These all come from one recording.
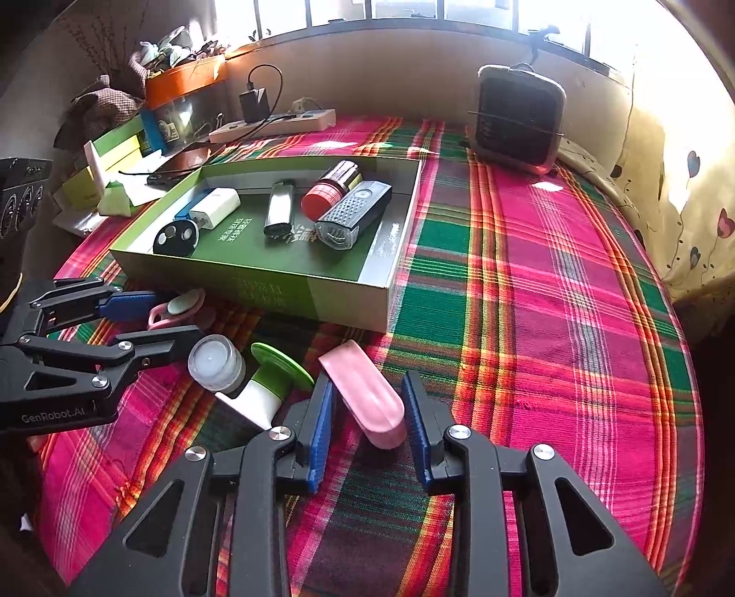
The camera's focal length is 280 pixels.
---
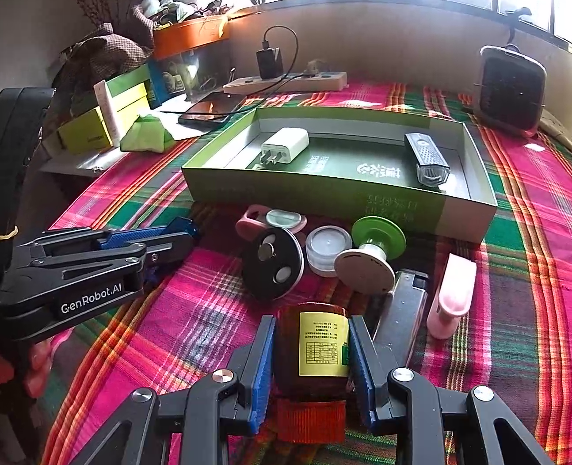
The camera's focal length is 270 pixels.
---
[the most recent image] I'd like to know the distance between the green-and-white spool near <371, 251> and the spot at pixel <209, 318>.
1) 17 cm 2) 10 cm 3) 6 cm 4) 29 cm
2) 10 cm

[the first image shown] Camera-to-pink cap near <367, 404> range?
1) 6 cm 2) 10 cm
2) 10 cm

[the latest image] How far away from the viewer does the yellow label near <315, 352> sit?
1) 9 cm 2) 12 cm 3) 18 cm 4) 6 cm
1) 9 cm

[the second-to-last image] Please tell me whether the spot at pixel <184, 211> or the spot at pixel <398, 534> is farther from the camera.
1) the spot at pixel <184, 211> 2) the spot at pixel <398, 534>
1) the spot at pixel <184, 211>

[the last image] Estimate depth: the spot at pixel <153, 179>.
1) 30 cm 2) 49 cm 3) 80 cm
1) 30 cm

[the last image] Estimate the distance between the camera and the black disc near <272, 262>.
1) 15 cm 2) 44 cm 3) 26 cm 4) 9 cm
1) 15 cm

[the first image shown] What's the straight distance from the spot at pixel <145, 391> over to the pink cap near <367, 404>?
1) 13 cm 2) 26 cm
1) 13 cm

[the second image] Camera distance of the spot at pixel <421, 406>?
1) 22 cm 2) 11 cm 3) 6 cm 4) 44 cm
3) 6 cm

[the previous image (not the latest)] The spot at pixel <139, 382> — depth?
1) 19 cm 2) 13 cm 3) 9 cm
2) 13 cm

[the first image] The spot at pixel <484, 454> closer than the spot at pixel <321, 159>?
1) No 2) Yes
2) Yes

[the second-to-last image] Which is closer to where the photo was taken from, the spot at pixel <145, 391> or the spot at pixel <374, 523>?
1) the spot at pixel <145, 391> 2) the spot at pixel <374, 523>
2) the spot at pixel <374, 523>

